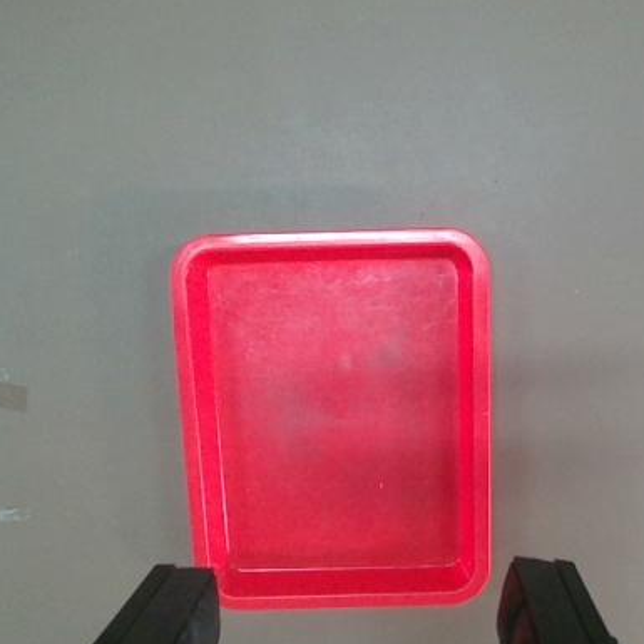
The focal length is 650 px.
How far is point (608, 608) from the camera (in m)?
0.62
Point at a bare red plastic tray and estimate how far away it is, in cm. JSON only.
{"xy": [332, 350], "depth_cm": 57.3}
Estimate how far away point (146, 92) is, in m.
0.54
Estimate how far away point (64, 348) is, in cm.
57.4
